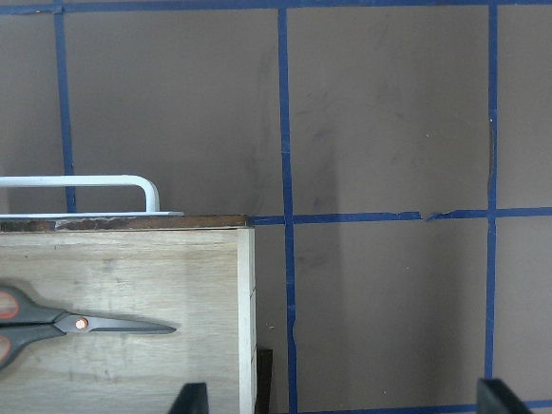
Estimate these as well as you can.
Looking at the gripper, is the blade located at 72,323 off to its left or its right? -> left
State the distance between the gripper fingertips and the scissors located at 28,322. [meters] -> 0.336 m
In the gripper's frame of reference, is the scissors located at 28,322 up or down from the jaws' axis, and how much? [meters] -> down by 0.044 m
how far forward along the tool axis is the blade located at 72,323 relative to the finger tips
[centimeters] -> 22.1 cm
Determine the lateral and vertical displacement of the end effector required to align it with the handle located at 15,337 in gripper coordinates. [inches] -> left by 10.4 in, then down by 2.2 in
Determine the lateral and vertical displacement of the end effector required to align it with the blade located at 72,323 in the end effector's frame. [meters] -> left by 0.216 m, then down by 0.045 m
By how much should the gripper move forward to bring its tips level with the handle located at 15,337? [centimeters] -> 21.4 cm
